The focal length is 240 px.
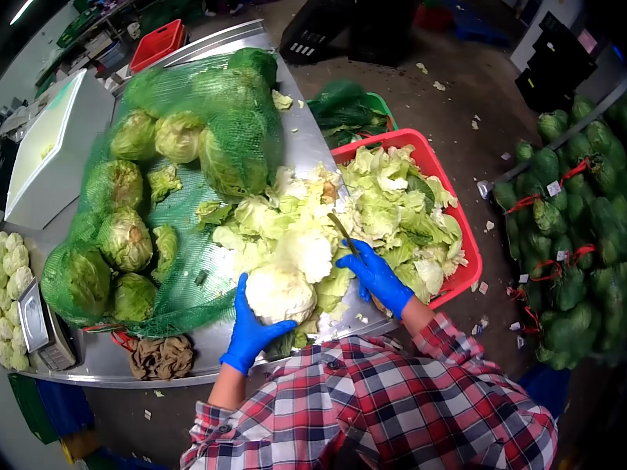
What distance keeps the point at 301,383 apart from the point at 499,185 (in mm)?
1450

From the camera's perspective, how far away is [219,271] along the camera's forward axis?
502 millimetres

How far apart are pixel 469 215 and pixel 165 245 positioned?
5.053 feet

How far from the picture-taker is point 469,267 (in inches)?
28.63

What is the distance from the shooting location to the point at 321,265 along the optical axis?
1.334ft

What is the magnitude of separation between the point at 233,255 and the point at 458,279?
0.73 m

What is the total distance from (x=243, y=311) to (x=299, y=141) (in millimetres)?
405

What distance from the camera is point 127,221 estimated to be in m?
0.41

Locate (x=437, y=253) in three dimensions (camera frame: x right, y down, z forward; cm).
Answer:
(43.6, 6.5, 76.6)

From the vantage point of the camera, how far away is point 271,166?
1.484 ft

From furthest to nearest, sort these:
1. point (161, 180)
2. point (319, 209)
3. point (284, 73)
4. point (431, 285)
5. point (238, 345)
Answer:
point (431, 285) > point (284, 73) > point (161, 180) > point (319, 209) > point (238, 345)

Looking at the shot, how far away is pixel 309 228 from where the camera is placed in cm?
43.1

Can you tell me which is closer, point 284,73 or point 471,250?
point 284,73

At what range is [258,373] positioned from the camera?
1.374ft

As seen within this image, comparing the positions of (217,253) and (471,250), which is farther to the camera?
(471,250)

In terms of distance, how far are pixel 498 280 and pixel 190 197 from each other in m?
1.65

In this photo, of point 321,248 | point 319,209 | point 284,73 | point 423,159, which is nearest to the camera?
point 321,248

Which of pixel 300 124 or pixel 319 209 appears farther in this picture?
pixel 300 124

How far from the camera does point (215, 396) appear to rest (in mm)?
296

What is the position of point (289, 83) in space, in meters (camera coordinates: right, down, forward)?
(-0.064, -0.434, 0.591)

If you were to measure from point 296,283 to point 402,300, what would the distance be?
178mm

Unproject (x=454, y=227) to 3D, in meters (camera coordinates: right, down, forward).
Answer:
(0.469, -0.026, 0.704)

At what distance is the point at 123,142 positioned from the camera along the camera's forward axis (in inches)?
16.43
